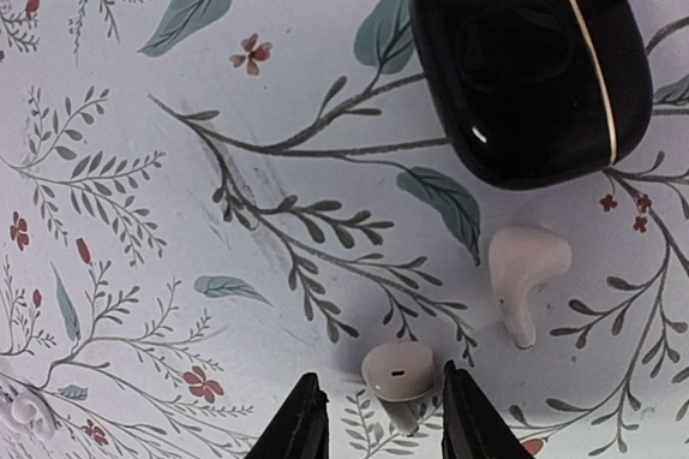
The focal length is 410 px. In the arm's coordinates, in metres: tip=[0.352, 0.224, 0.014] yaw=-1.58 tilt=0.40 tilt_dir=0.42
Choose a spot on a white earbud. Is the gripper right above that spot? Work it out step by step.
White earbud: at (527, 256)
Where the gripper would land: (384, 388)
Gap right in the image: about 0.034 m
Gap up in the image: about 0.035 m
Image right, in the arm's axes = (cos(yaw), sin(yaw)) = (cos(-1.58), sin(-1.58)) = (-0.009, -1.000)
Image up, in the arm's axes = (-sin(yaw), cos(yaw)) = (1.000, -0.009)
Move = gap right * image right + gap up * image up = 0.034 * (-0.009, -1.000) + 0.035 * (1.000, -0.009) = (0.035, -0.034) m
New position = tip + move = (0.352, 0.224) + (0.035, -0.034) = (0.387, 0.190) m
Distance to move = sqrt(0.035^2 + (-0.034)^2) = 0.049 m
Lined up (within 0.02 m)? 0.049 >= 0.02, so no
